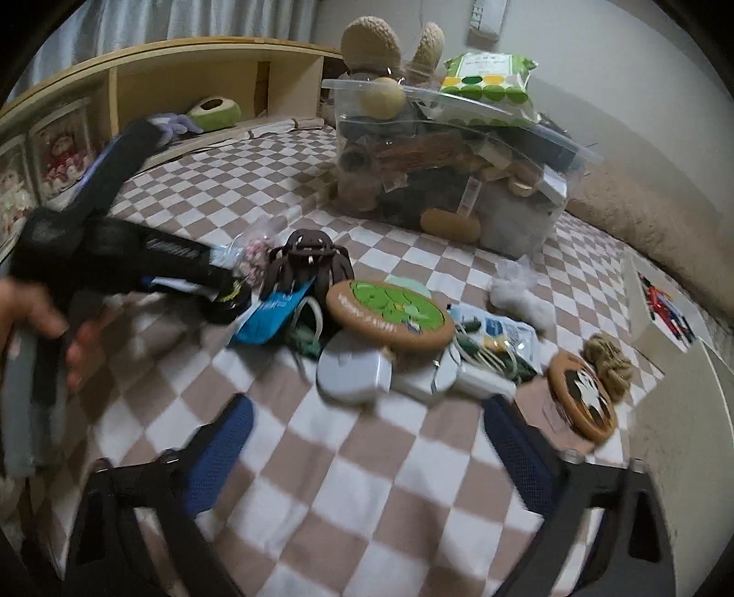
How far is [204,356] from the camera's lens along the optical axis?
0.605ft

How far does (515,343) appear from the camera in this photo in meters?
0.207

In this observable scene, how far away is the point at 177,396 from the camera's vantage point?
0.156 meters

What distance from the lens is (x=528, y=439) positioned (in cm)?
7.5

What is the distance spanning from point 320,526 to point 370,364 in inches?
3.95

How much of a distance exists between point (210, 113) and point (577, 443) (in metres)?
0.950

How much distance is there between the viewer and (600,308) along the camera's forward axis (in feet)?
1.020

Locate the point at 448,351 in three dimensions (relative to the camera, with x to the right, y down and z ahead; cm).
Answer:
(5.8, 2.5, 20.0)

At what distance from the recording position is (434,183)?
33.6 centimetres

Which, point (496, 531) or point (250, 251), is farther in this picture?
point (250, 251)

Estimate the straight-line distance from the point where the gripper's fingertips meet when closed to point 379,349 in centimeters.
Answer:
4.5

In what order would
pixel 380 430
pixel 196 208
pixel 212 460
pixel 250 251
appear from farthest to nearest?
pixel 196 208 > pixel 250 251 > pixel 380 430 > pixel 212 460

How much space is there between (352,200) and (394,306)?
0.246 m

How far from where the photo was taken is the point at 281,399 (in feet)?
0.575

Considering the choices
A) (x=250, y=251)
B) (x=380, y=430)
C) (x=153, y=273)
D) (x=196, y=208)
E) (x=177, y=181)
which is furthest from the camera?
(x=177, y=181)

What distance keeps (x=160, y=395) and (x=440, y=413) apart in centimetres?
19.6

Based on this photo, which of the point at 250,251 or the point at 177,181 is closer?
the point at 250,251

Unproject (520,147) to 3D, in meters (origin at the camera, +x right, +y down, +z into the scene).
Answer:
(0.182, -0.204, 0.262)

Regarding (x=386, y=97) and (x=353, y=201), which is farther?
(x=353, y=201)

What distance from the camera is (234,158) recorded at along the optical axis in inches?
19.14

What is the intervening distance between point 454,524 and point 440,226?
35.4 cm

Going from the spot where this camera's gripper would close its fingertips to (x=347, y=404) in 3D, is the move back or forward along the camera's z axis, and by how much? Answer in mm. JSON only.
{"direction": "forward", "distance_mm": 51}

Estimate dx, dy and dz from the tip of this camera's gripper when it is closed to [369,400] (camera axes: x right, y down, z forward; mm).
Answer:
(-2, 20, 55)

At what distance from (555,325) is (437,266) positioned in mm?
155

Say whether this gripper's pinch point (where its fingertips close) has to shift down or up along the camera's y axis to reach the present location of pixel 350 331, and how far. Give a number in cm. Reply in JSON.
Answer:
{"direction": "up", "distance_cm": 2.6}

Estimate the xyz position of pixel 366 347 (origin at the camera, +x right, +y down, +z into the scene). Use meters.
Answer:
(-0.002, 0.020, 0.176)

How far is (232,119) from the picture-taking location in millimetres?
596
